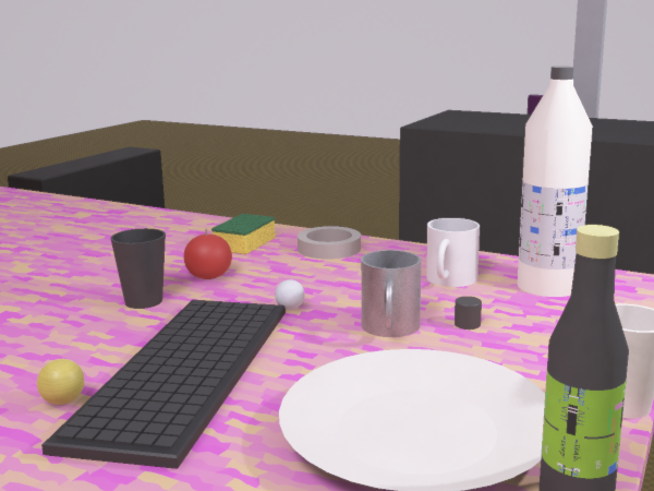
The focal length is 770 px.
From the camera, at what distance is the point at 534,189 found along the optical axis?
1.039 m

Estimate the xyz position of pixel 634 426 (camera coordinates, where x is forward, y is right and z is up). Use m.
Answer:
(0.743, 0.298, -0.174)

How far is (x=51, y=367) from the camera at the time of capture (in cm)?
79.5

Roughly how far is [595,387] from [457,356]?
0.275 m

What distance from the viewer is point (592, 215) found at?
228.5cm

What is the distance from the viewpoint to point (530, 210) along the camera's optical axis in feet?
3.455

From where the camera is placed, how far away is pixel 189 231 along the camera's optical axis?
140.4cm

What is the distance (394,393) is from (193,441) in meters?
0.211

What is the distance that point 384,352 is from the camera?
855 millimetres

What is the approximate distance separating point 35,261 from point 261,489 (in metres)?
0.745

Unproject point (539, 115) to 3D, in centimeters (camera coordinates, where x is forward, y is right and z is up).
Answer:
(102.1, 28.4, 17.4)

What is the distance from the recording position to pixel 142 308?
105.7 cm

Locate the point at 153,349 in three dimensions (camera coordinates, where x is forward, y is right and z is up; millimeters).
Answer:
(893, -197, -118)

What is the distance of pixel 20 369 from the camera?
89.1cm

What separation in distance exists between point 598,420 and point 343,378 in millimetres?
302

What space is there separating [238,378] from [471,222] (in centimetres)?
46.4

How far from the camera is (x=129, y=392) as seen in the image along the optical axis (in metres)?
0.798

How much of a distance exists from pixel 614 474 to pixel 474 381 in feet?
0.717
